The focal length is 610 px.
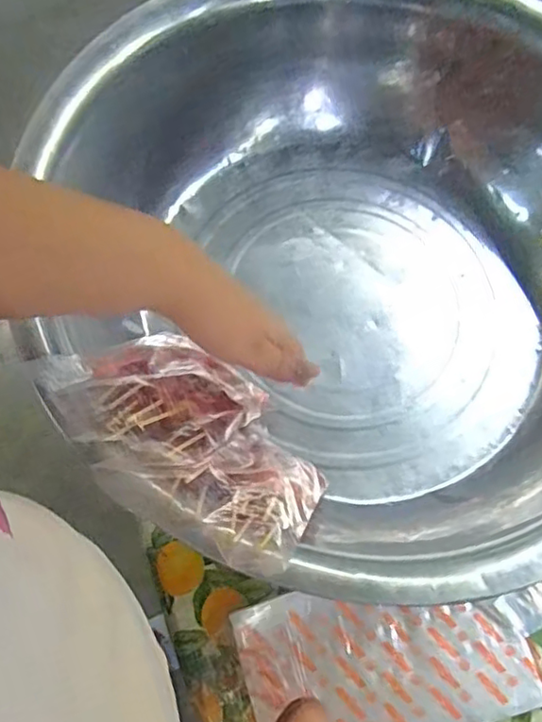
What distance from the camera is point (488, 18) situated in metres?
0.647

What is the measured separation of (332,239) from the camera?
2.297 feet

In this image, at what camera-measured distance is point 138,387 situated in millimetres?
472

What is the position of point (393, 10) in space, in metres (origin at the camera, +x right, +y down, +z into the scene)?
(0.122, -0.347, 0.655)

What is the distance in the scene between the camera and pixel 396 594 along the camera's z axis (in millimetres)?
406

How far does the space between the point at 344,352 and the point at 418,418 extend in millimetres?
102

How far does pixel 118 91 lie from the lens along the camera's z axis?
1.969 ft

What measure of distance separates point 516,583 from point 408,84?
53.2 centimetres

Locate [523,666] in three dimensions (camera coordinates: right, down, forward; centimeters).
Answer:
(22.3, 27.2, 52.3)

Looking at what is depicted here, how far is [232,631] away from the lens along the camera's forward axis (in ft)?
1.669

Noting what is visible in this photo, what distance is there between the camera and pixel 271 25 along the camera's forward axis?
655mm

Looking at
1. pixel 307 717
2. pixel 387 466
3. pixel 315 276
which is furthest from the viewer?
pixel 315 276

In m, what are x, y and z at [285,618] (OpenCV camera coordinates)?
(0.013, 0.230, 0.523)

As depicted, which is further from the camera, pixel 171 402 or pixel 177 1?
pixel 177 1

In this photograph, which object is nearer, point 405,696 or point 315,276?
point 405,696

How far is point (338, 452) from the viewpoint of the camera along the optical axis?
1.988 ft

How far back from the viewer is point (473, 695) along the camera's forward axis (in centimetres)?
51.3

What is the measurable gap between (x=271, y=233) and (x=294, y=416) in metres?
0.214

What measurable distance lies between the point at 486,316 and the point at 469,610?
316 millimetres

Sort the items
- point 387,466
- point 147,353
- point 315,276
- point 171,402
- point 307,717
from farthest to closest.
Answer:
point 315,276 > point 387,466 > point 147,353 > point 171,402 > point 307,717

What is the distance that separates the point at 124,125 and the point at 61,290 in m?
0.295

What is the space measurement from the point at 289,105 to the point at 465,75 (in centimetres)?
18.7

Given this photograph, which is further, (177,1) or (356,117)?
(356,117)
